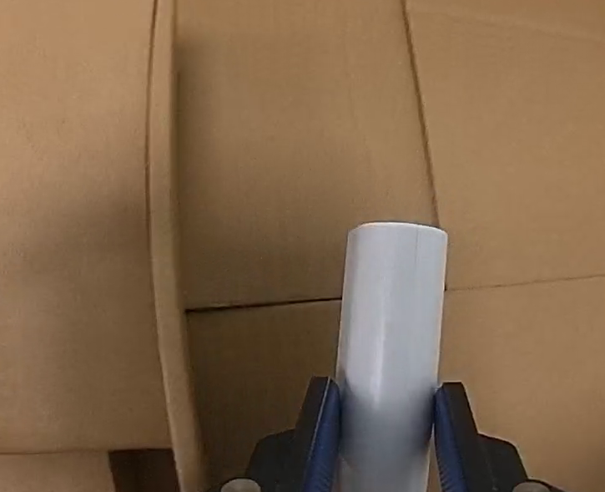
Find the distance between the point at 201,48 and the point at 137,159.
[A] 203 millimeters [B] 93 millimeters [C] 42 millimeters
[B]

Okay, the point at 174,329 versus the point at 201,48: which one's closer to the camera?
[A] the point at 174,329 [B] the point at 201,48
[A]

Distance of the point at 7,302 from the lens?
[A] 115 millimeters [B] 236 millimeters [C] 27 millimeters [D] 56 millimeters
[A]

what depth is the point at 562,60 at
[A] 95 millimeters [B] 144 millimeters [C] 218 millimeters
[C]

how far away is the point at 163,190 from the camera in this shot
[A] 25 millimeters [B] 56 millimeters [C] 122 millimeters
[C]

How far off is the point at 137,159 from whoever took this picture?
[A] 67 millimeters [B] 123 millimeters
[B]

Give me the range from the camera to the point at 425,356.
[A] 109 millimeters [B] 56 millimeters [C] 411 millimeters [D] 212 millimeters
[A]

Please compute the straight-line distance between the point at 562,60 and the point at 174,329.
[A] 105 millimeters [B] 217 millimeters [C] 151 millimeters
[B]

